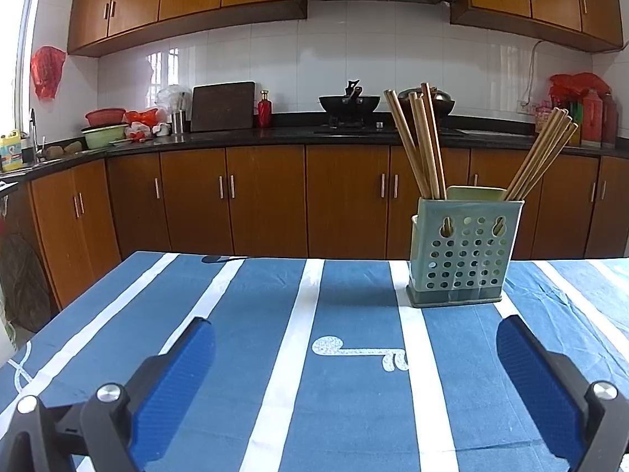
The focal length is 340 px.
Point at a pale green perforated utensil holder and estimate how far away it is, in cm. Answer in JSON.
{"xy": [462, 236], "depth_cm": 39.8}
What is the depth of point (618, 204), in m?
1.591
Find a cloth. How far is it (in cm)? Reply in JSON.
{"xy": [357, 416], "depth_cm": 25.8}
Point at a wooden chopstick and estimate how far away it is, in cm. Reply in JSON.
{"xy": [400, 120], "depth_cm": 32.2}
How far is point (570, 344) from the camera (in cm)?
33.3
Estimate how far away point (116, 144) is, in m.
1.685
